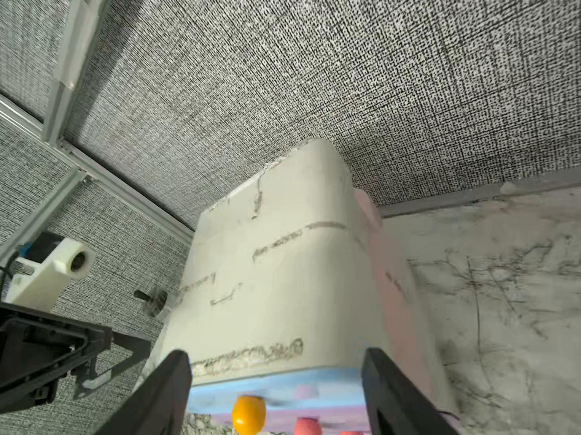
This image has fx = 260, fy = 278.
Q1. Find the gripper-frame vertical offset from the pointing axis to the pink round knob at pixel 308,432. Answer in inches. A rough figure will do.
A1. down by 6

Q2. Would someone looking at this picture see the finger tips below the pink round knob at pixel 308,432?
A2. no

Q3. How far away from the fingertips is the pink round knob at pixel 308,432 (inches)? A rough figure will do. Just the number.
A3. 6

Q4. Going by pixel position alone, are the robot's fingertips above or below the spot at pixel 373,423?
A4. above

